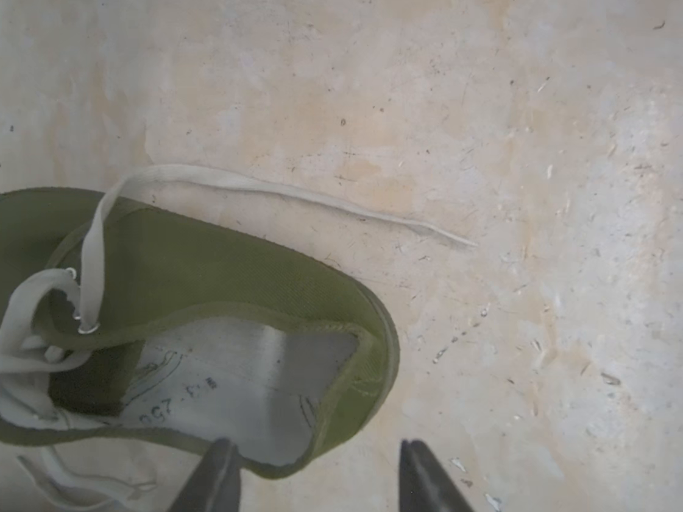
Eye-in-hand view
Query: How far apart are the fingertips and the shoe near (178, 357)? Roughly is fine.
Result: 14 cm.
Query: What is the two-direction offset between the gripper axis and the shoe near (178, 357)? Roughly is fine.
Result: Left: 7 cm, down: 7 cm.
